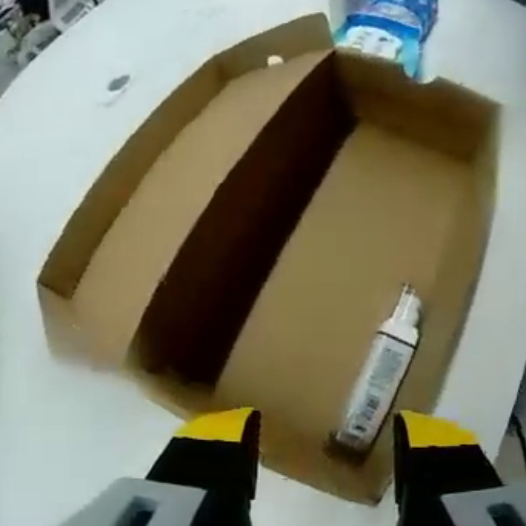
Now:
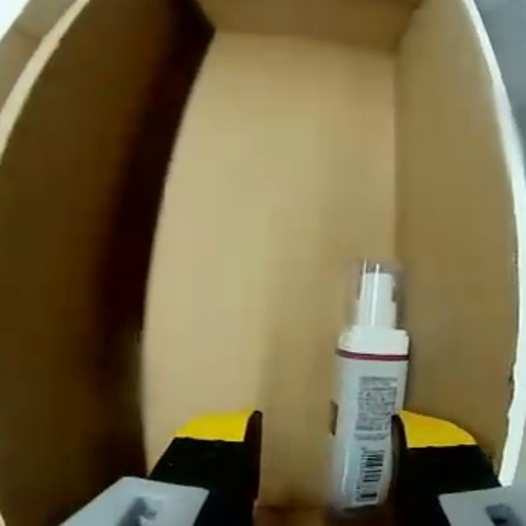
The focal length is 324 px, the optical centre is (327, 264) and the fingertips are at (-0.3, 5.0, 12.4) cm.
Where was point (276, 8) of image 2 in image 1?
[399, 117]
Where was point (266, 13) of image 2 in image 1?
[393, 118]
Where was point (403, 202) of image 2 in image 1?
[444, 259]
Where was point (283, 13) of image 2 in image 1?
[404, 121]
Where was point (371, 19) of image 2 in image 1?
[456, 138]
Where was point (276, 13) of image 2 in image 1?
[399, 120]
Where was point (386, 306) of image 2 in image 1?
[412, 314]
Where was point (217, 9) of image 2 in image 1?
[362, 107]
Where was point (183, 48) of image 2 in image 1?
[334, 128]
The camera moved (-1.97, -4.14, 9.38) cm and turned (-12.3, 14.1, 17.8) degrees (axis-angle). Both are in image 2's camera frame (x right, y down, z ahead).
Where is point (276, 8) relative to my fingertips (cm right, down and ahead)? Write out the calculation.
Same point in image 1: (399, 117)
Lens distortion: too large to triangulate
Estimated depth ≈ 15.0 cm
Right of the camera ≈ -3.1 cm
Down from the camera ≈ -15.6 cm
Offset = (right, down, depth) − fingertips = (-3.1, -15.6, 15.0) − (-0.3, 5.0, 12.4) = (-2.8, -20.6, 2.6) cm
If I closed now, would that point be between the fingertips? no
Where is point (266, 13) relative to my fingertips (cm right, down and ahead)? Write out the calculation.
Same point in image 1: (393, 118)
Lens distortion: too large to triangulate
Estimated depth ≈ 15.4 cm
Right of the camera ≈ -3.8 cm
Down from the camera ≈ -15.6 cm
Offset = (right, down, depth) − fingertips = (-3.8, -15.6, 15.4) − (-0.3, 5.0, 12.4) = (-3.5, -20.6, 3.0) cm
If I closed now, would that point be between the fingertips? no
